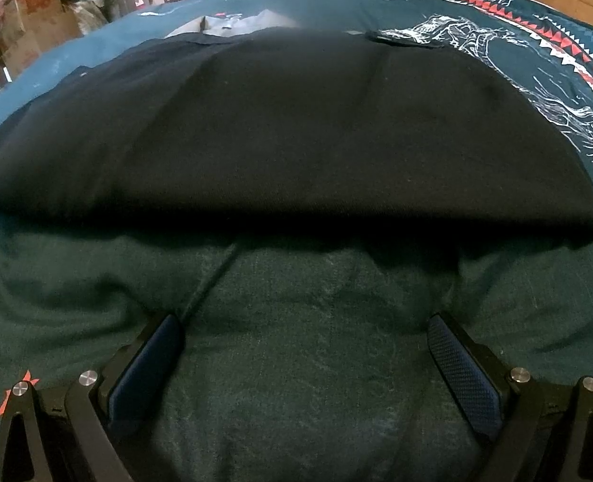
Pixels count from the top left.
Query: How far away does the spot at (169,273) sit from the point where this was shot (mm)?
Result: Approximately 94 mm.
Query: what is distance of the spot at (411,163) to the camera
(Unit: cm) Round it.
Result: Approximately 9 cm.
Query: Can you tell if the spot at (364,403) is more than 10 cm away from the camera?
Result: No.
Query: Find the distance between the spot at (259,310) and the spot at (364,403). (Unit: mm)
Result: Approximately 43 mm.
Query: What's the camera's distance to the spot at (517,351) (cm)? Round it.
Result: Approximately 7 cm.
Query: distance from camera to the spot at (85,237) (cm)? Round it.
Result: Approximately 10 cm.
